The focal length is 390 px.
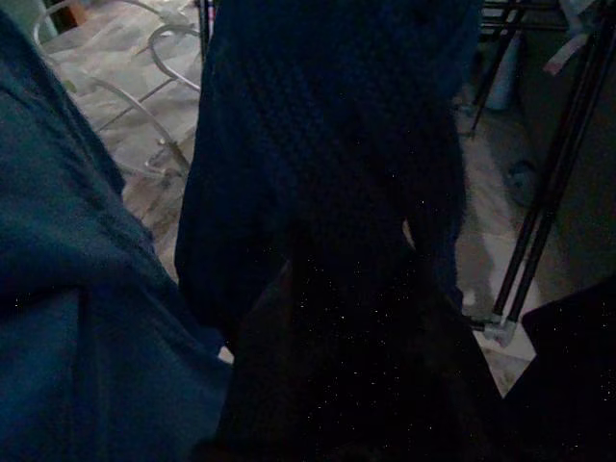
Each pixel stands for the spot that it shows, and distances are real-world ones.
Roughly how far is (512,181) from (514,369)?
1.483ft

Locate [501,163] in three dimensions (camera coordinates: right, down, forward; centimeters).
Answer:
(48.9, -16.3, 98.2)

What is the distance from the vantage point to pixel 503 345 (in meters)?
0.749

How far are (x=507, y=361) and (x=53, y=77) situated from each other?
0.812 metres

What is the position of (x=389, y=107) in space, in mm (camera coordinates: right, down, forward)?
(12, -18, 58)

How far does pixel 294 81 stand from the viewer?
0.060 meters

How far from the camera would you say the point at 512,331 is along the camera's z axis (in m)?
0.739

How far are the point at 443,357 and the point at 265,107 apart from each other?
4.6 centimetres

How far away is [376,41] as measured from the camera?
5.7cm

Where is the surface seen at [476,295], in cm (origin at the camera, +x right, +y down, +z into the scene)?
(34.8, 14.1, 80.2)

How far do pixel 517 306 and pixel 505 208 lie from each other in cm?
28.7

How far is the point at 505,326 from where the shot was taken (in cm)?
74.3

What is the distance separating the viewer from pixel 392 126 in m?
0.058

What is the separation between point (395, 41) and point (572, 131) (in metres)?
0.726

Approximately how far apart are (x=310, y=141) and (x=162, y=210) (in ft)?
3.270

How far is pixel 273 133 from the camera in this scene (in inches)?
2.39

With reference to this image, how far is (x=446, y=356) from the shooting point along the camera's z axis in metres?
0.057

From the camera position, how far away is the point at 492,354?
2.452 ft
